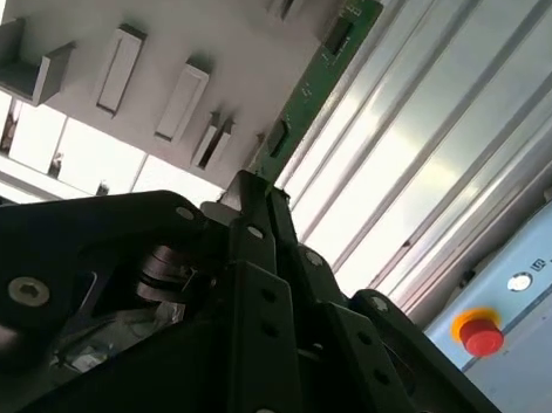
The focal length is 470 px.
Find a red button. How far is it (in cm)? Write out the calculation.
Location: (481, 337)
Edges: (472, 319), (490, 354)
Size in the image = sqrt((490 - 472)^2 + (354 - 319)^2) = 39 px
Real size ≈ 3.1 cm
Depth = focal length * real size / size in the image = 470 * 3.1 / 39 = 37.4 cm
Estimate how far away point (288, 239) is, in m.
0.139
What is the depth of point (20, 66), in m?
0.304
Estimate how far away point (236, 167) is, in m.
0.342
